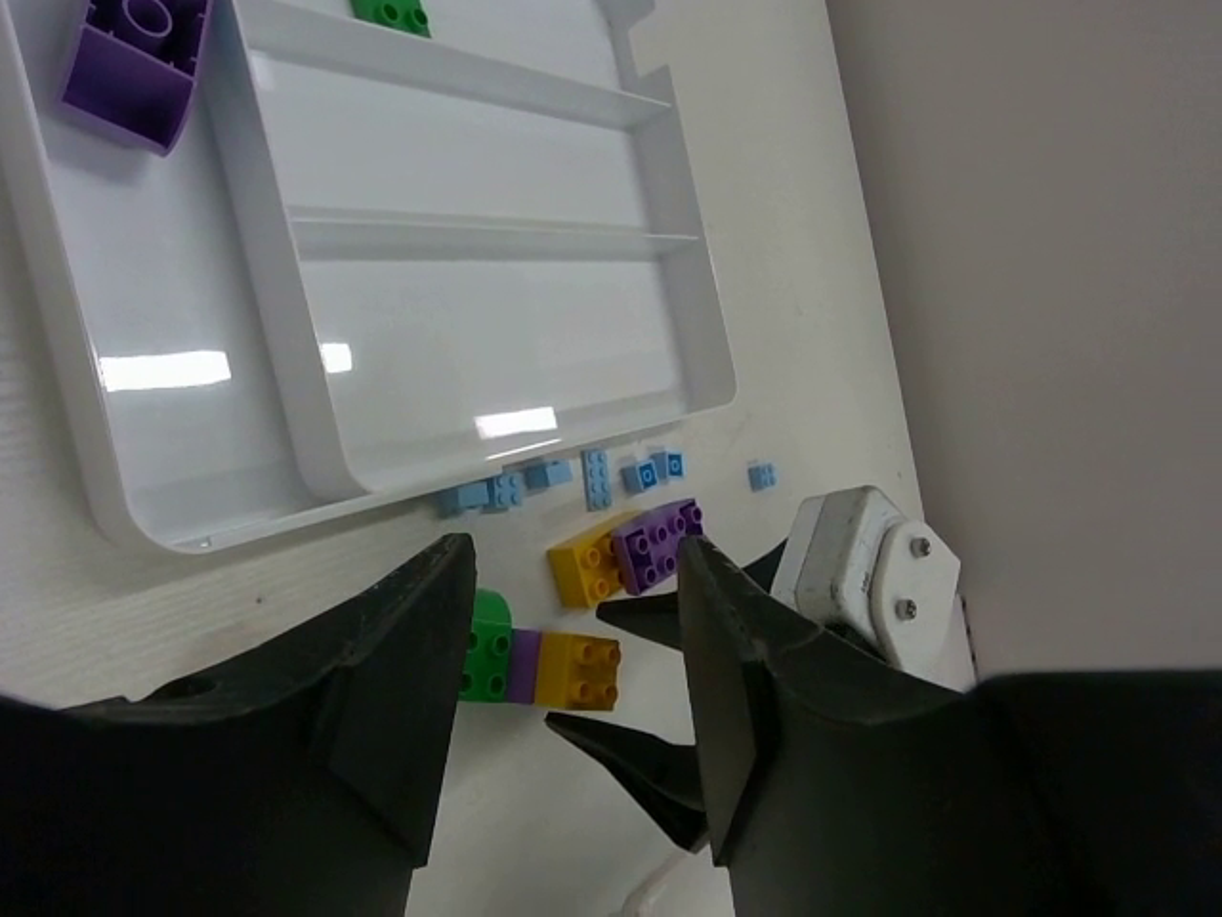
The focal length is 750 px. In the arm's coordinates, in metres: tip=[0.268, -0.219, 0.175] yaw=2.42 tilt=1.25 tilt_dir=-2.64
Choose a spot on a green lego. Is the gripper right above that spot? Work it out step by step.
Green lego: pixel (485, 669)
Where the gripper would land: (255, 586)
Offset right in the picture: about 0.084 m
Offset up in the picture: about -0.032 m
Picture right, in the arm's axes = (cos(yaw), sin(yaw)) = (cos(2.42), sin(2.42)) = (-0.751, 0.661)
Picture up, in the arm's axes = (-sin(yaw), cos(yaw)) = (-0.661, -0.751)
Move = offset right * picture right + offset up * picture up = 0.084 * (-0.751, 0.661) + (-0.032) * (-0.661, -0.751) = (-0.042, 0.080) m
New position = tip + move = (0.268, -0.219) + (-0.042, 0.080) = (0.226, -0.139) m
Length of the move = sqrt((-0.042)^2 + 0.080^2) = 0.090 m
Lined up (within 0.02 m)? 0.090 >= 0.02, so no
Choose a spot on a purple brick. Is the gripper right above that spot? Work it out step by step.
Purple brick: pixel (646, 543)
Where the gripper would land: (255, 586)
Offset right in the picture: about 0.170 m
Offset up in the picture: about 0.025 m
Picture right, in the arm's axes = (cos(yaw), sin(yaw)) = (cos(2.42), sin(2.42)) = (-0.751, 0.661)
Picture up, in the arm's axes = (-sin(yaw), cos(yaw)) = (-0.661, -0.751)
Move = offset right * picture right + offset up * picture up = 0.170 * (-0.751, 0.661) + 0.025 * (-0.661, -0.751) = (-0.144, 0.094) m
New position = tip + move = (0.268, -0.219) + (-0.144, 0.094) = (0.124, -0.125) m
Length of the move = sqrt((-0.144)^2 + 0.094^2) = 0.172 m
Lined up (within 0.02 m)? 0.172 >= 0.02, so no
